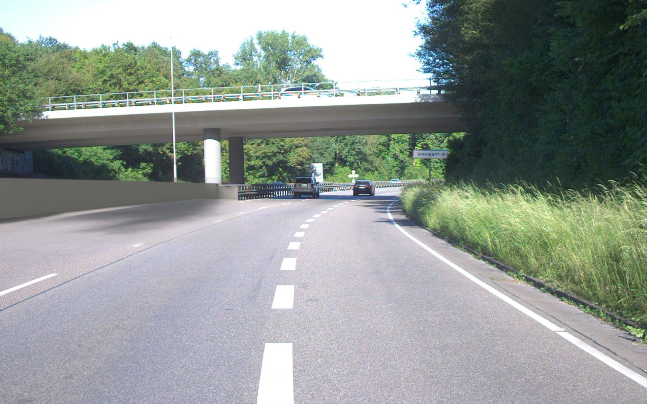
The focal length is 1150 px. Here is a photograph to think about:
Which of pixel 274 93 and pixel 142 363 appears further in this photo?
pixel 274 93

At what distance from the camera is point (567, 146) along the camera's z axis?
3293 cm

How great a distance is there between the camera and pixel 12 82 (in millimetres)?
78736

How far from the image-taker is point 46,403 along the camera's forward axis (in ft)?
25.8

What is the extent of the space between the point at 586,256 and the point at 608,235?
3.65 feet

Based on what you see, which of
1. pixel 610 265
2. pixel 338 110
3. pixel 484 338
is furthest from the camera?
pixel 338 110

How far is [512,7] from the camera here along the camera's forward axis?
3802cm

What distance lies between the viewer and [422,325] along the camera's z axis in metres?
12.1

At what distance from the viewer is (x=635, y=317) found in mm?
12376

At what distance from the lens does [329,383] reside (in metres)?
8.67

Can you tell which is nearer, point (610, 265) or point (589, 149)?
point (610, 265)

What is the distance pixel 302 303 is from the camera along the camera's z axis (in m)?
14.1

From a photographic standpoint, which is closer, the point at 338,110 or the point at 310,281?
the point at 310,281

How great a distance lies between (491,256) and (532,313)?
989cm

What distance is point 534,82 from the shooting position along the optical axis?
39305mm

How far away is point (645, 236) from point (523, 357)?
3575 millimetres

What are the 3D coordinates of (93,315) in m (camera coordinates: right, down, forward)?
(-2.51, 1.29, 12.74)

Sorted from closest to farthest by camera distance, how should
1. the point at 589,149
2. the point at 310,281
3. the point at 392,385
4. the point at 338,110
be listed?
the point at 392,385 → the point at 310,281 → the point at 589,149 → the point at 338,110

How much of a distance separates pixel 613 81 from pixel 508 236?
836cm

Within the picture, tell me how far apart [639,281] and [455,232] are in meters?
18.4

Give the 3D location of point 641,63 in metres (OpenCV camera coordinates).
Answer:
(6.63, -2.77, 23.90)

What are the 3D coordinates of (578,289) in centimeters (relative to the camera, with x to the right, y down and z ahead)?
(340, 120, 1527)

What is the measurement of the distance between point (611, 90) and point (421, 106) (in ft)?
160
